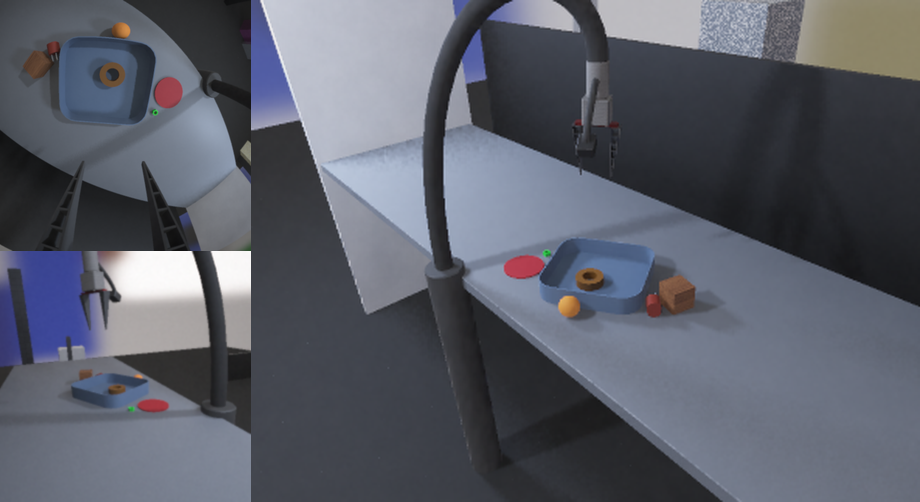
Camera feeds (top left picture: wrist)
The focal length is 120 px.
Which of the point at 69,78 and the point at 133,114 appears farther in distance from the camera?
the point at 133,114

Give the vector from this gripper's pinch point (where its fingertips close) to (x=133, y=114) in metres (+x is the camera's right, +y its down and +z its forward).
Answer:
(0.035, -0.072, 0.220)

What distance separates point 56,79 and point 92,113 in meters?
0.140

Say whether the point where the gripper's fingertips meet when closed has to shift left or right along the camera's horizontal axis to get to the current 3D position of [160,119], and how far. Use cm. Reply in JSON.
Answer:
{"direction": "right", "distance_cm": 12.1}

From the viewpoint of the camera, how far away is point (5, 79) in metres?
0.221

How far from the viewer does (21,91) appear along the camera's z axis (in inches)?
10.02

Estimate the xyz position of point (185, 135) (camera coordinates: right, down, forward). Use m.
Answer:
(0.225, 0.036, 0.410)

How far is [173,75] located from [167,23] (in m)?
0.873

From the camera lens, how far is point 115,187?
0.508m

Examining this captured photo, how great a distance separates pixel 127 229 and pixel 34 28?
951 millimetres

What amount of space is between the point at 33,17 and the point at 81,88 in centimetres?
27.9

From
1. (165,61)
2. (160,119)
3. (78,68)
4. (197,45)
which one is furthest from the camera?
(197,45)

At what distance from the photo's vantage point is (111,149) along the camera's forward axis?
1.288ft

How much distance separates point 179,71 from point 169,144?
0.826 ft

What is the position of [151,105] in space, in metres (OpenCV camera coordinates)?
(0.075, -0.056, 0.338)

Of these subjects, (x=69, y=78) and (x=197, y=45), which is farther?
(x=197, y=45)

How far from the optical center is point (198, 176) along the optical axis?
0.584m

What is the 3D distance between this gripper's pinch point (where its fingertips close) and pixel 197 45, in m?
1.296

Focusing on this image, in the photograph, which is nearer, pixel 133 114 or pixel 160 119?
pixel 133 114

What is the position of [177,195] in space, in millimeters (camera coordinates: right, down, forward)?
(366, 464, 659)

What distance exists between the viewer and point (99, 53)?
25.0cm

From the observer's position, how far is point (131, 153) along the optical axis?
1.356 ft

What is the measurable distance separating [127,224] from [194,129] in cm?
61.7

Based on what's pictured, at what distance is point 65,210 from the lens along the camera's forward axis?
0.062 meters

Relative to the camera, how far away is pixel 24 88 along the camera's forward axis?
252 millimetres

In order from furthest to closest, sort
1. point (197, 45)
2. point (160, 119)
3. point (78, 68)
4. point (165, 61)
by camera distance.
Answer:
point (197, 45) → point (160, 119) → point (165, 61) → point (78, 68)
